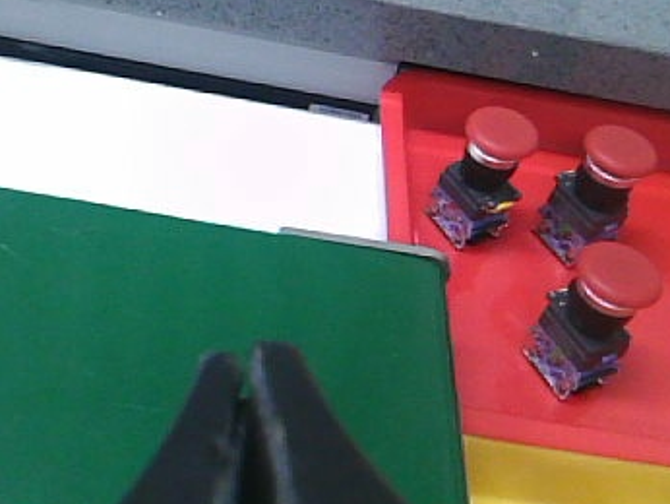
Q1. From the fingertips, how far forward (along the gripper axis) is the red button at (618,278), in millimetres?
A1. 286 millimetres

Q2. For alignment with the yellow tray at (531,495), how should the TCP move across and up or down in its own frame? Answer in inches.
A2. 4.9 inches to the right, 8.4 inches down

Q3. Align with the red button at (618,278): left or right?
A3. Right

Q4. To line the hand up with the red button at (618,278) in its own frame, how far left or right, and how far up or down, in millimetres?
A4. 164 millimetres to the right, 127 millimetres down

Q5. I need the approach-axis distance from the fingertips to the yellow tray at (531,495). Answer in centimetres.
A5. 24.8 centimetres

